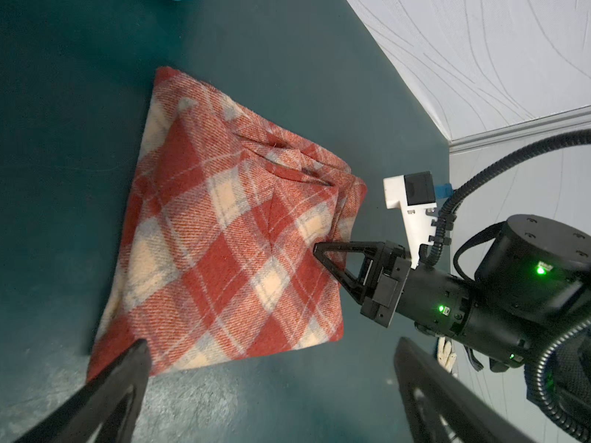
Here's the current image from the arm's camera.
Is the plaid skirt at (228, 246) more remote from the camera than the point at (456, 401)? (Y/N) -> Y
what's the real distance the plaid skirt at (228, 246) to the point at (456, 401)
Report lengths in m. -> 0.182 m
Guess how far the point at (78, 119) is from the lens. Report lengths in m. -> 0.161 m
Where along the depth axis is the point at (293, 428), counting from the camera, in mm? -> 289 mm
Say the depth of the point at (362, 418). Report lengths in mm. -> 385 mm
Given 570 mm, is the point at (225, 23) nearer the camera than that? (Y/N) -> Y
